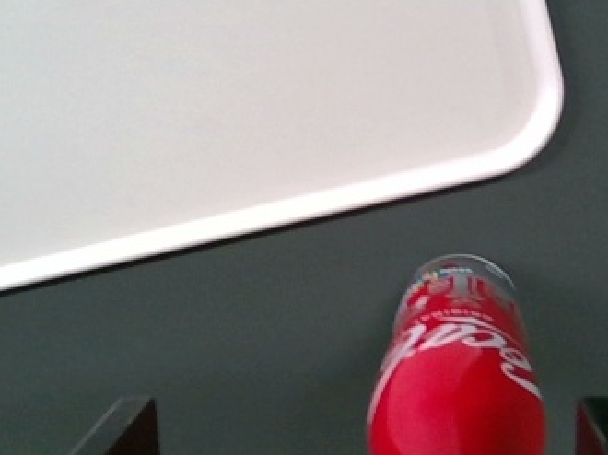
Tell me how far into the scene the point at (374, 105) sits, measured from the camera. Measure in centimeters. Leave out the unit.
30.4

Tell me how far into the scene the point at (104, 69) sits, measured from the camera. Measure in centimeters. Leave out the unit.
32.5

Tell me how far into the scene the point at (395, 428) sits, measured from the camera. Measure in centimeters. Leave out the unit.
18.2

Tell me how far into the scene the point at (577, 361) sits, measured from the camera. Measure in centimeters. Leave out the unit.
30.8

